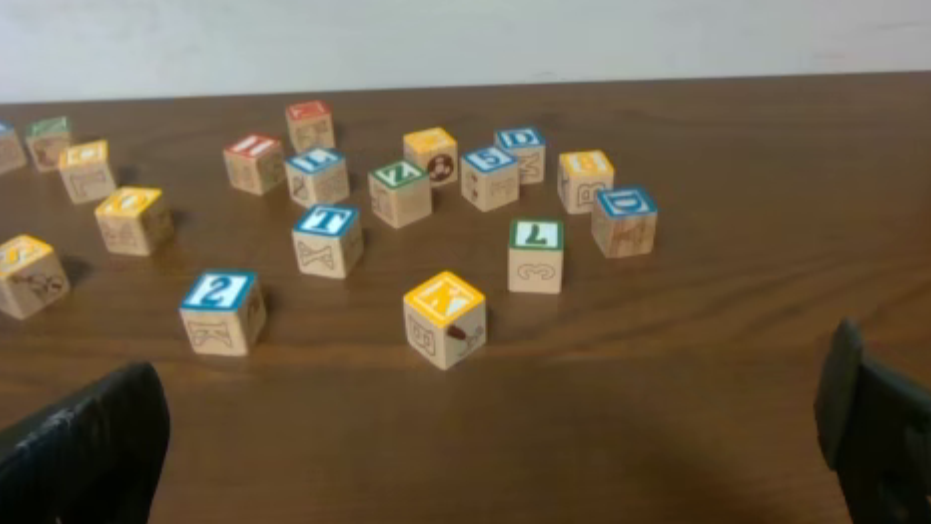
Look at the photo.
Operator: what depth is the plain yellow-faced cube at column 20, row 275 at
Robot: Approximately 34 centimetres.
Operator: Grasp planning: width of the block at column 442, row 305?
Robot: About 5 centimetres.
Operator: Measure the plain yellow-faced cube at column 20, row 275 to the block at column 442, row 305, straight line.
Robot: Roughly 23 centimetres in a straight line.
